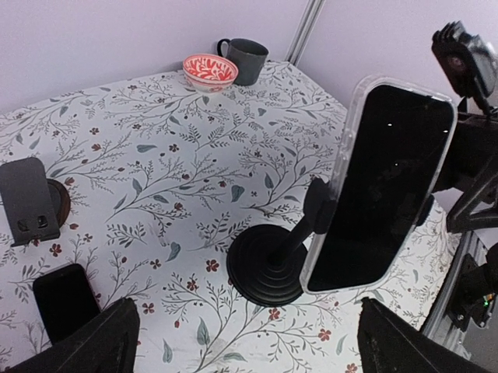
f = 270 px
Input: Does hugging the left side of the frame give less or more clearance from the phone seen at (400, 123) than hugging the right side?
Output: more
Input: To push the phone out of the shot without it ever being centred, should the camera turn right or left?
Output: left
